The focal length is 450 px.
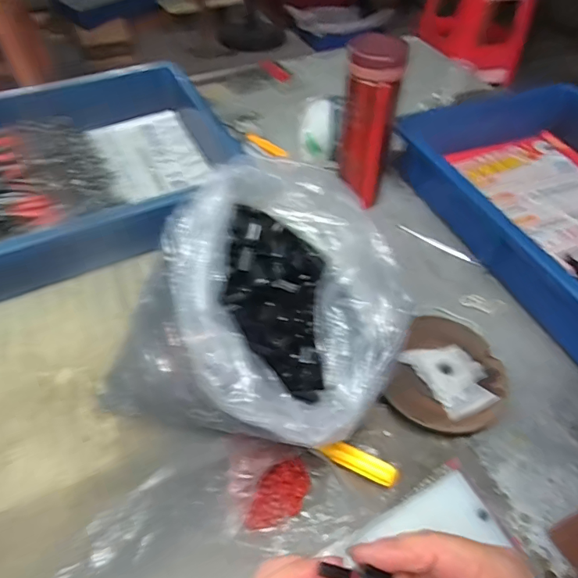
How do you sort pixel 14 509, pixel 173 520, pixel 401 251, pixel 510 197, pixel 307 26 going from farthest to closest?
pixel 307 26
pixel 510 197
pixel 401 251
pixel 14 509
pixel 173 520

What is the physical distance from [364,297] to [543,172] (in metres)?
0.422

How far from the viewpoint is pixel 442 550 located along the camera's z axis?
0.217 metres

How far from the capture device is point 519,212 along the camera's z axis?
57.0 centimetres

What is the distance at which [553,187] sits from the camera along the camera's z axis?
0.587 metres

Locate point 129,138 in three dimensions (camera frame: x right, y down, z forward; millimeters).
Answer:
(-230, -217, 645)

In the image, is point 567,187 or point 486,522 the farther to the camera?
point 567,187

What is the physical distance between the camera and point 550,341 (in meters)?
0.436

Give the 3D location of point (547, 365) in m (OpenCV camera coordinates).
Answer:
(0.243, 0.072, 0.421)

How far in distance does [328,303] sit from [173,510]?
0.182 metres

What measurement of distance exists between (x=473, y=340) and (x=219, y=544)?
11.09 inches

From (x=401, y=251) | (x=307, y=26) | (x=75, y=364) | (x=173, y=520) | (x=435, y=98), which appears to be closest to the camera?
(x=173, y=520)

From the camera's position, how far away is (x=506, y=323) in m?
0.450

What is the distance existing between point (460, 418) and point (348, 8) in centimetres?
259.8

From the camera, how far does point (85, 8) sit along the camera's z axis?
6.955 feet

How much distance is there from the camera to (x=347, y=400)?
307 mm

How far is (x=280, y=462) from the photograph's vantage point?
34.1 centimetres

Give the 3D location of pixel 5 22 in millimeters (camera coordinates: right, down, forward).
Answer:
(-995, -937, 1572)

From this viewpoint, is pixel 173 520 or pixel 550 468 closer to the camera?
pixel 173 520

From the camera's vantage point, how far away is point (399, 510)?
1.117 ft

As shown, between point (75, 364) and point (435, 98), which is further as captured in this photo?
point (435, 98)

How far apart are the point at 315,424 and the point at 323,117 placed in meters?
0.428

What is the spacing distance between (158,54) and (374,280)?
2432mm
